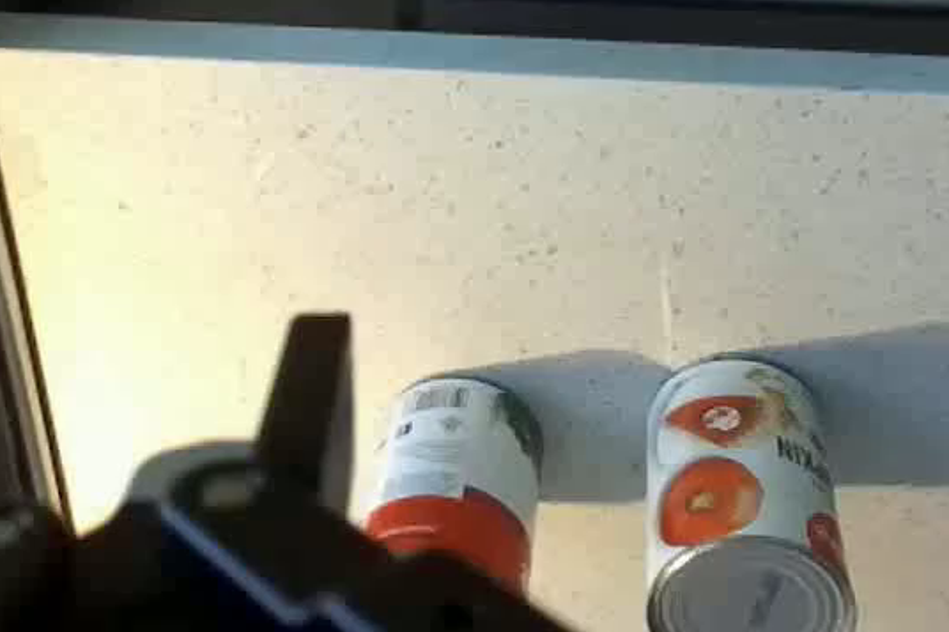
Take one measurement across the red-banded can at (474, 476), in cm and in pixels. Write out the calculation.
Real span ≈ 6.7 cm
Endpoints: (383, 453), (540, 494)
Apparent span = √((540 - 383)² + (494 - 453)²) = 162 px
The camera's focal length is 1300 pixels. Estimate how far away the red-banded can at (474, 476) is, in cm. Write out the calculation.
Distance = focal length · real span / apparent span = 1300 · 6.7 / 162 = 53.8 cm
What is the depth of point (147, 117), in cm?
51.9
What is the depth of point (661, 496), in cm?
49.4
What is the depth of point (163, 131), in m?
0.522
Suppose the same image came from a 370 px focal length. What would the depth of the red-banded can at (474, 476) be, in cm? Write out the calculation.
Distance = focal length · real span / apparent span = 370 · 6.7 / 162 = 15.3 cm
